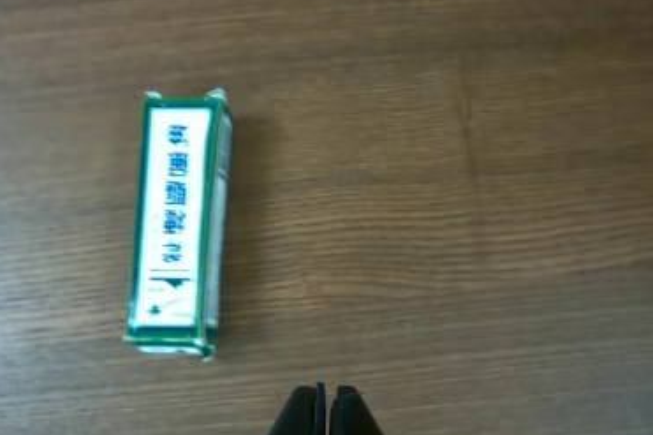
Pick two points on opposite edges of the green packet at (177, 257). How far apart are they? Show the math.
Physical span ≈ 9.7 cm
Edges: (170, 353), (190, 97)
Apparent span = √((190 − 170)² + (353 − 97)²) = 257 px
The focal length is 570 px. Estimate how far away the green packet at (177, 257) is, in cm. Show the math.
Distance from the camera = focal length × physical span ÷ apparent span = 570 × 9.7 ÷ 257 = 21.5 cm
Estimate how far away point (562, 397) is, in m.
0.223
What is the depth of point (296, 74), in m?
0.255
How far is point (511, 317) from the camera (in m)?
0.230
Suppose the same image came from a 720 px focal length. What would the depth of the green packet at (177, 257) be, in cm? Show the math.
Distance from the camera = focal length × physical span ÷ apparent span = 720 × 9.7 ÷ 257 = 27.2 cm
